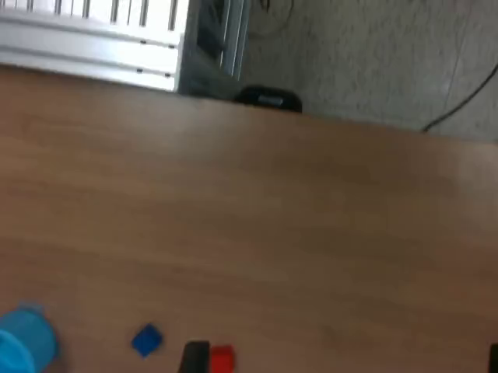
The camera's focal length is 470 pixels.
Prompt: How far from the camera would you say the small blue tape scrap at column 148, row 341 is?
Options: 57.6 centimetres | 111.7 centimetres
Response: 57.6 centimetres

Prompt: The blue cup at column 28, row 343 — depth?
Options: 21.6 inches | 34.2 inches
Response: 21.6 inches

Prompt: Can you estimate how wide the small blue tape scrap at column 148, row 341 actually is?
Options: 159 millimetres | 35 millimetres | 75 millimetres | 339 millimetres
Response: 35 millimetres

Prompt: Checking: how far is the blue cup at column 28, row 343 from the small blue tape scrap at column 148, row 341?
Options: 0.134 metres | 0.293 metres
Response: 0.134 metres

